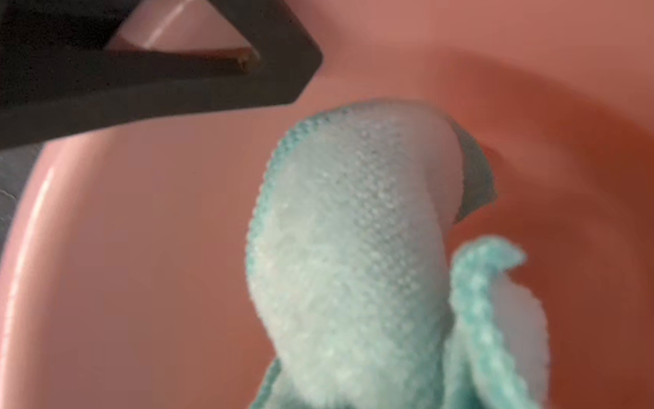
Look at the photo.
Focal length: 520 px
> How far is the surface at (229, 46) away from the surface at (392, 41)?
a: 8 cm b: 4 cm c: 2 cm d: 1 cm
b
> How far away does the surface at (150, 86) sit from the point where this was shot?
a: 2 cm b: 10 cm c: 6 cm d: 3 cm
b
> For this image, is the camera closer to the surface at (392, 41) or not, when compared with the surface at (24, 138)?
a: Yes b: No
b
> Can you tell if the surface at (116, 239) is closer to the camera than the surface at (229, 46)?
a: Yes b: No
b
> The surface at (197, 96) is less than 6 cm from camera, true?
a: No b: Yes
a
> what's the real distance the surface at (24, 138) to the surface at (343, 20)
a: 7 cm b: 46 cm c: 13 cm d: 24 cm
a
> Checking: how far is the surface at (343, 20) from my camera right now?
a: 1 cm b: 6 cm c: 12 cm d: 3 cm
c
